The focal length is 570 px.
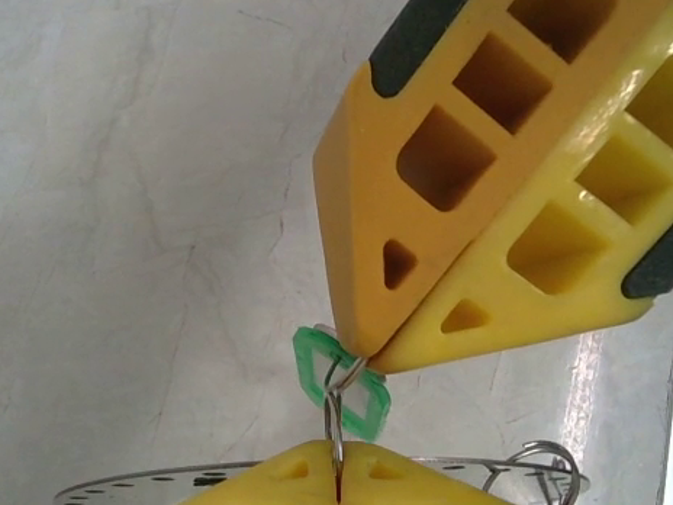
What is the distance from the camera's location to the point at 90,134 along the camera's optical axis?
0.367 meters

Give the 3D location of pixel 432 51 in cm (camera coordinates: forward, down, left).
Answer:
(7.0, -2.5, -1.2)

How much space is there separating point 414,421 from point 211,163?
0.198m

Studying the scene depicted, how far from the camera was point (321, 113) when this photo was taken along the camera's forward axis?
1.245ft

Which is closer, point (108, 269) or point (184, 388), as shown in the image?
point (184, 388)

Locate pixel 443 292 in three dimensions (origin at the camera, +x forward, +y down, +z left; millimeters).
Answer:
(76, 5, -14)

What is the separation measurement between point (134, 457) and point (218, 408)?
4.8cm

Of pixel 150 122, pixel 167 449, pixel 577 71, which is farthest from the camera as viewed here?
pixel 150 122

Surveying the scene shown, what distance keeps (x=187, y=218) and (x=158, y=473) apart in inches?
5.71

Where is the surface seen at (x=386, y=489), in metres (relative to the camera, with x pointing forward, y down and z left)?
(0.074, 0.031, -0.007)

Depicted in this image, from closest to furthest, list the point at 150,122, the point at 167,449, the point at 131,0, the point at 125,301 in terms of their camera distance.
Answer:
the point at 167,449
the point at 125,301
the point at 150,122
the point at 131,0

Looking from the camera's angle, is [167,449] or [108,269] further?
[108,269]

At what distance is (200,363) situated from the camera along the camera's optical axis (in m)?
0.306

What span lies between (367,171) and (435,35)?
19 mm

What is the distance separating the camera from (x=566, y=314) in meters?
0.076

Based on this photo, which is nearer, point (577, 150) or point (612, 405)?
point (577, 150)

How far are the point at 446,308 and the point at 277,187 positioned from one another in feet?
0.941

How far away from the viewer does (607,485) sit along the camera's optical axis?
0.937ft

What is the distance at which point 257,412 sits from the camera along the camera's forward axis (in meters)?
0.296

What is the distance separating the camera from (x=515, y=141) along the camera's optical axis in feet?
0.235

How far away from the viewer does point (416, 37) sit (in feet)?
0.230

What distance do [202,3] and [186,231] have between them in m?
0.189

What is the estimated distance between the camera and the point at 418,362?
0.078 meters
